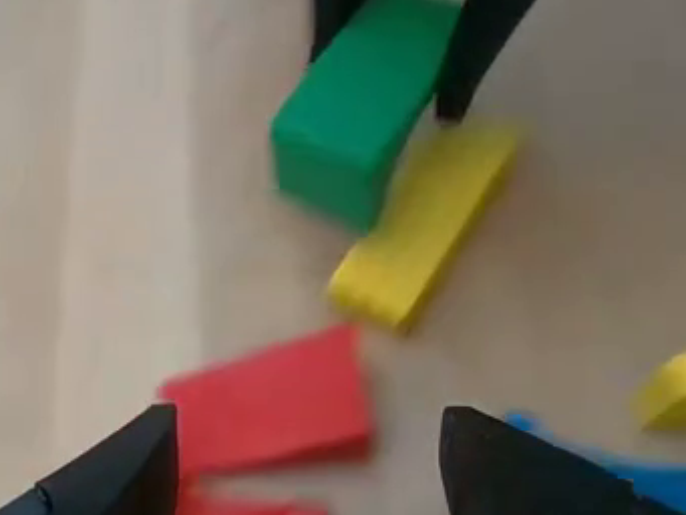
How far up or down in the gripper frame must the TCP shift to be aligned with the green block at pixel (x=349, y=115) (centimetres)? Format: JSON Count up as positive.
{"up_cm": 5.1}

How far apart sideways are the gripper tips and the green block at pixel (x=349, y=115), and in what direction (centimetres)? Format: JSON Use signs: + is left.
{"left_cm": -1.3}

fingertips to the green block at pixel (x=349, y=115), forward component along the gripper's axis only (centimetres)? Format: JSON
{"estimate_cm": 7.3}

